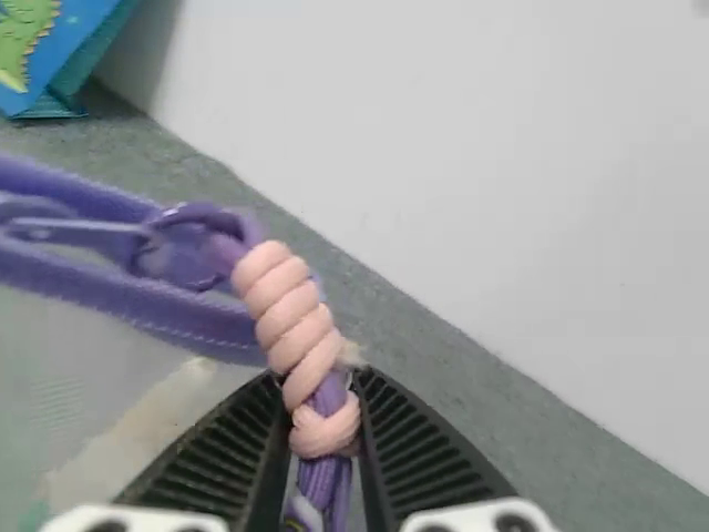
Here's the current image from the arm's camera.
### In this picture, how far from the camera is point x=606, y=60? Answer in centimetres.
38.3 cm.

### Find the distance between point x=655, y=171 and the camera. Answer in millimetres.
394 mm.

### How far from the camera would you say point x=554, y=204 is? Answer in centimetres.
43.4 cm.

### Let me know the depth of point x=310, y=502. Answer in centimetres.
9.9 cm.

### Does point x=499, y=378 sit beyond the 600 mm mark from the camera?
No.

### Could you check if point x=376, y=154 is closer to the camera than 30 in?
Yes.

